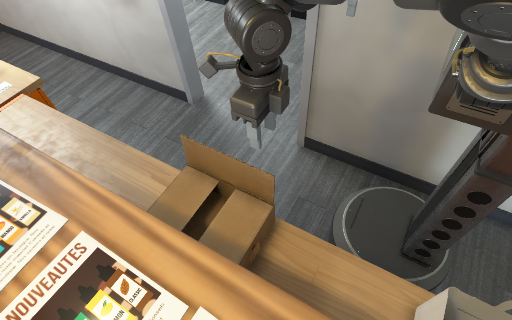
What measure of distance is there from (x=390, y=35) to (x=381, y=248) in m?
0.94

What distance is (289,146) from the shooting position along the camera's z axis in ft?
6.97

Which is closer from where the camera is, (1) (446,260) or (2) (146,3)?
(1) (446,260)

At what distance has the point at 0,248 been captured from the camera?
0.45 metres

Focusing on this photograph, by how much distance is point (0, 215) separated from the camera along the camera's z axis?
48.8 cm

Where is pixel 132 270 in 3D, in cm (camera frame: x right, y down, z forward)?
(-17.1, 15.3, 42.2)

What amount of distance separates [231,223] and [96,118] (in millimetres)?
2137

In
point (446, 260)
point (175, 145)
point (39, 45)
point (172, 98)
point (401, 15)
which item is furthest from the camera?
point (39, 45)

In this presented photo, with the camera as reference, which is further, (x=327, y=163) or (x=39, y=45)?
(x=39, y=45)

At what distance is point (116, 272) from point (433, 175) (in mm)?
1767

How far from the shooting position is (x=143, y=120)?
2364mm

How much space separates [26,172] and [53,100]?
246.7cm

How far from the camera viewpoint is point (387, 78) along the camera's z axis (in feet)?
4.72

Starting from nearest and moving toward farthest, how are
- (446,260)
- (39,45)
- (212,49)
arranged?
1. (446,260)
2. (212,49)
3. (39,45)

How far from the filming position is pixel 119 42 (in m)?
2.37

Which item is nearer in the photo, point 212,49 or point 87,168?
point 87,168

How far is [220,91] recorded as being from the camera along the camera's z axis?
8.285 ft

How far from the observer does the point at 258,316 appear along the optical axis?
381mm

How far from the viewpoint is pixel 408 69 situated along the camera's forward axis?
4.452ft

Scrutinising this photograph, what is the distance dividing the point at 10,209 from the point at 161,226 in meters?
0.26

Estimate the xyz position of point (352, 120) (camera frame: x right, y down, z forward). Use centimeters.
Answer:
(55.0, -22.5, 173.4)

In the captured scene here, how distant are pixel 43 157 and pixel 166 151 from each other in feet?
5.29

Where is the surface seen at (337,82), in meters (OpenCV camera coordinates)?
(0.429, -0.408, 1.600)
